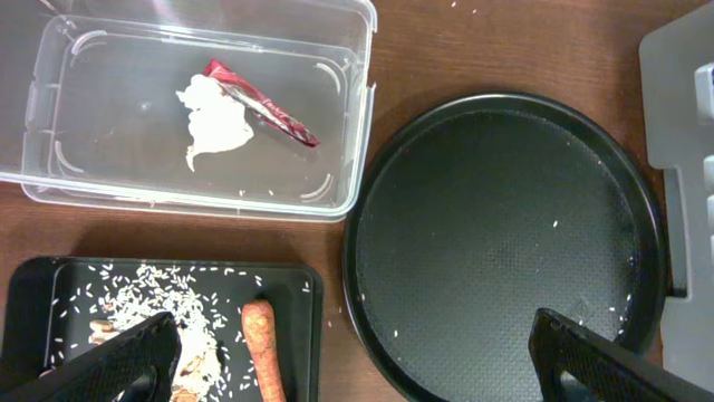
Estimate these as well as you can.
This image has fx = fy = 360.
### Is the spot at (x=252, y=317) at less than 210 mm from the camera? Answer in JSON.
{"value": false}

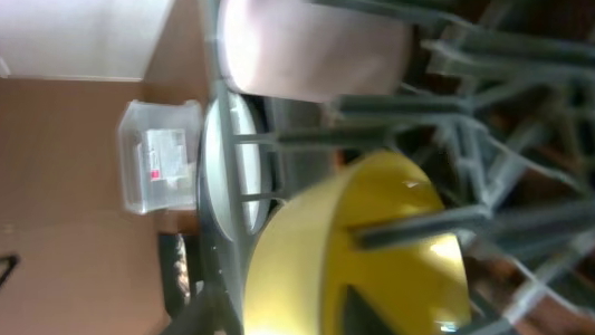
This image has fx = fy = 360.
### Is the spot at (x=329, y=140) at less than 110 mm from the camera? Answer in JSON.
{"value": false}

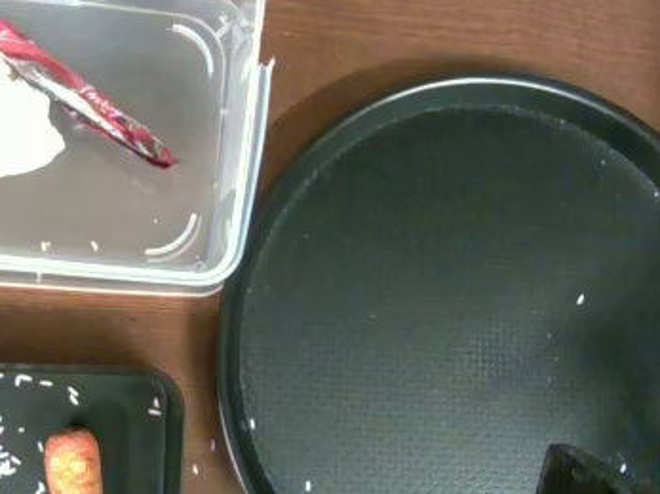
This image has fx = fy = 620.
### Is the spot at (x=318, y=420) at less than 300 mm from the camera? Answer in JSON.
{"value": false}

